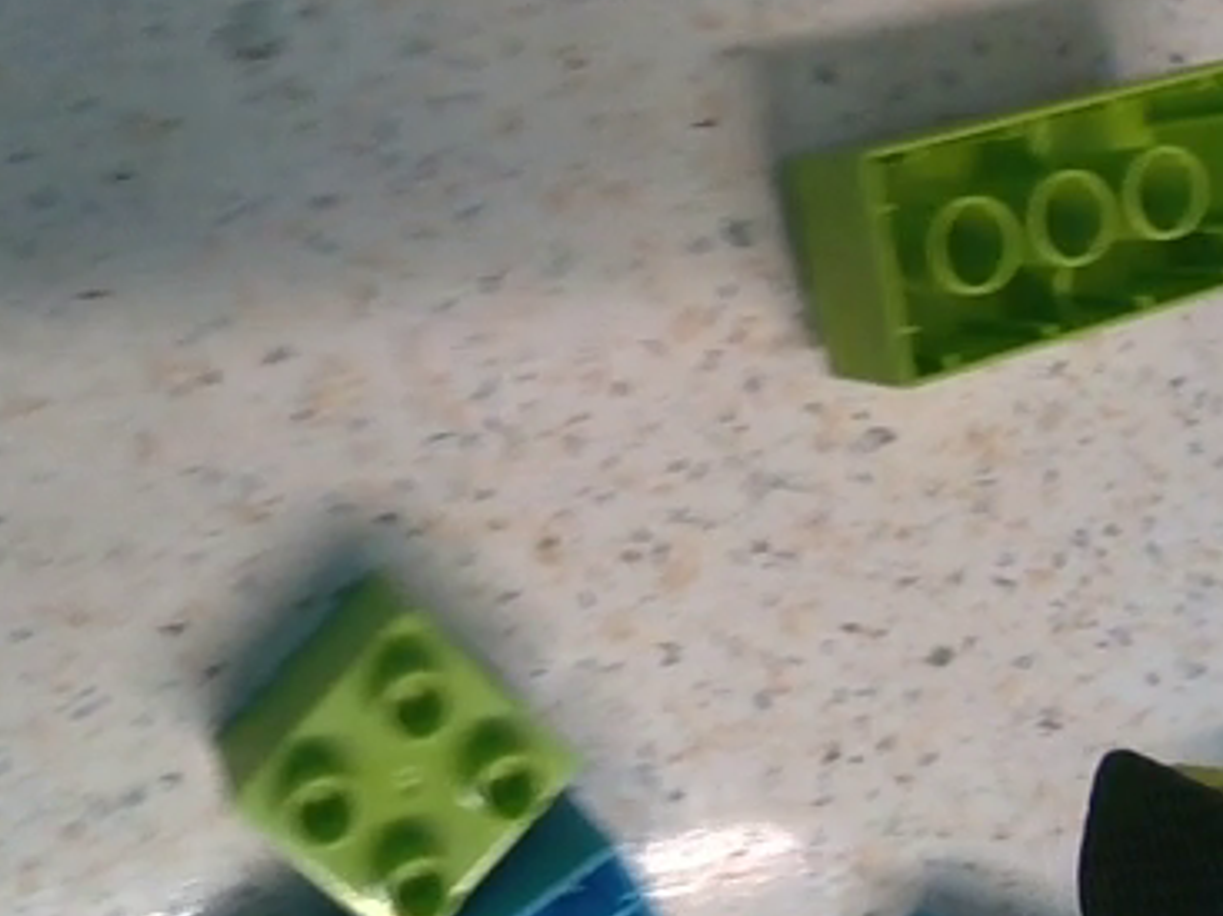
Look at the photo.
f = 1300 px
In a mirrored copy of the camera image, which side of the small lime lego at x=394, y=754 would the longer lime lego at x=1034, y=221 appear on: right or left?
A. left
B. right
A
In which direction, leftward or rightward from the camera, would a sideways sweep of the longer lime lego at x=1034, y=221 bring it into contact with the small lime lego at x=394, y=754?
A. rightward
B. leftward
B
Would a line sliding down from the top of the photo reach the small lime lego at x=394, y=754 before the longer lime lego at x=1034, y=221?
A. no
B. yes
A
